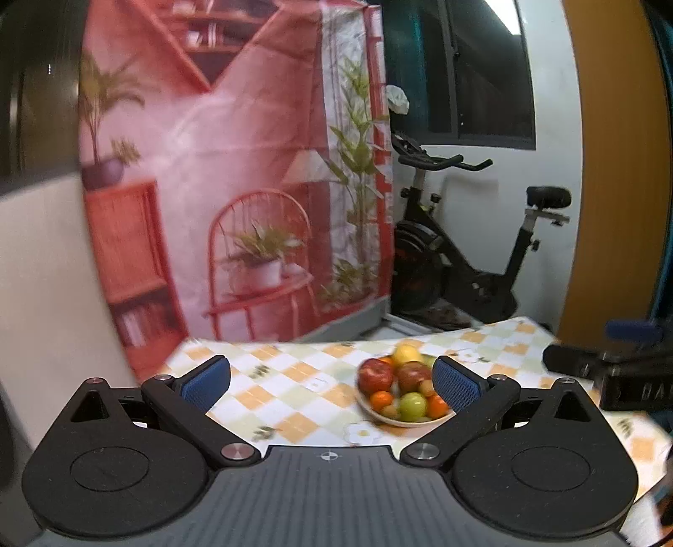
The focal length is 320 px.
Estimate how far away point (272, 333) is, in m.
1.154
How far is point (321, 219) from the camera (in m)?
1.192
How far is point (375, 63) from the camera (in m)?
1.159
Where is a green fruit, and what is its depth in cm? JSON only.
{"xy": [412, 407], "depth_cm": 44.2}
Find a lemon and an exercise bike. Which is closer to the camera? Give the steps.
Lemon: at (405, 352), depth ≈ 55.8 cm
Exercise bike: at (431, 268), depth ≈ 149.5 cm
Comparison: 55.8 < 149.5
Closer to the camera: lemon
